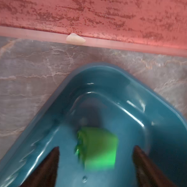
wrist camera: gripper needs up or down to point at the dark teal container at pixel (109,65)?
Up.
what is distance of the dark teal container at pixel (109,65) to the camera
12 centimeters.
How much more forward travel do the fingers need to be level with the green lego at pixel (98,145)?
2 centimeters.
